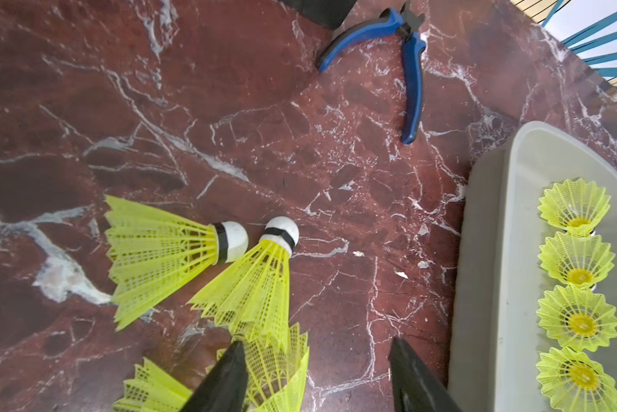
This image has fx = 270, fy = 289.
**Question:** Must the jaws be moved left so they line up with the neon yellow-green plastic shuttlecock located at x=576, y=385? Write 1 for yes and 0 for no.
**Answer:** 0

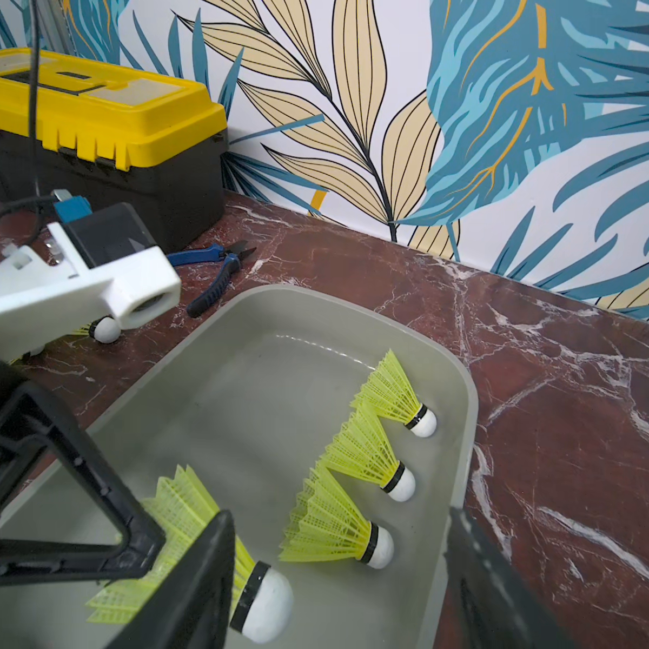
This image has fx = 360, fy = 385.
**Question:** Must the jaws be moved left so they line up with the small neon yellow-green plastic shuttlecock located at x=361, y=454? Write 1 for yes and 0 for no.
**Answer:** 0

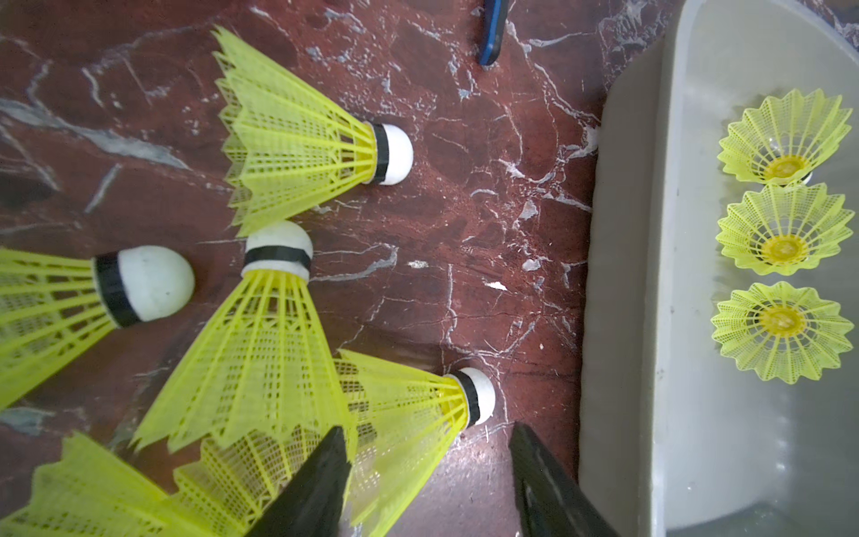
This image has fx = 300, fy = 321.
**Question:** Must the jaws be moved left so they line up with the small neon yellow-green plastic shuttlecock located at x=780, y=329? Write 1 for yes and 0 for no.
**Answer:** 0

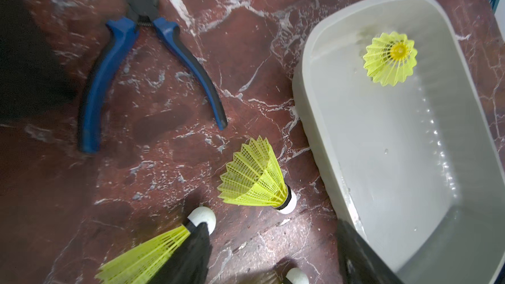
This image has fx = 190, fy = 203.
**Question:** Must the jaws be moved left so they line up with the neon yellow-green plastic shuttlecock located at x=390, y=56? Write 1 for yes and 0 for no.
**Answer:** 0

